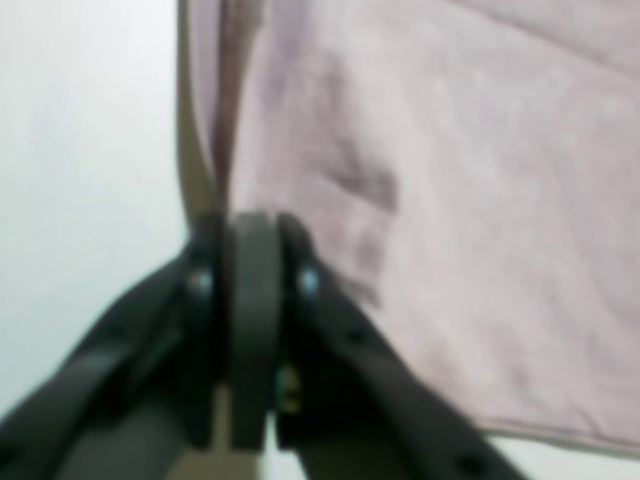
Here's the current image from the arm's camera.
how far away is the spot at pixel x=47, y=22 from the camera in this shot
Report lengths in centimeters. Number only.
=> 11.8
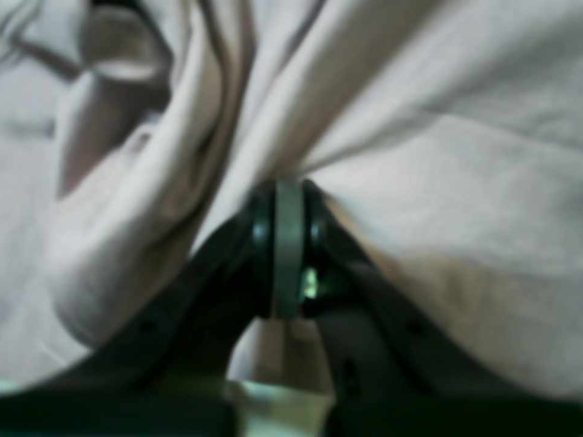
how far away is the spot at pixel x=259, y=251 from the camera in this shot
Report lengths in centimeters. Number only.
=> 9.4
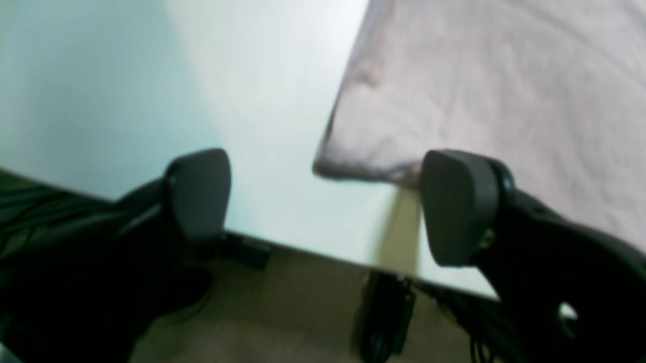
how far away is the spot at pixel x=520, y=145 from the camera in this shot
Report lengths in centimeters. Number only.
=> 12.9
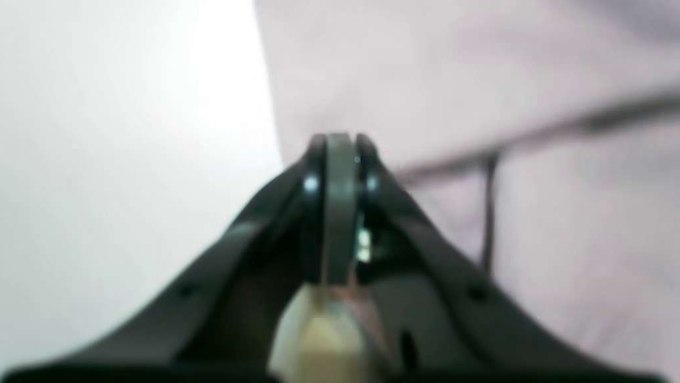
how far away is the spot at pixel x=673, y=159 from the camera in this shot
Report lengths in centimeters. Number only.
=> 14.3
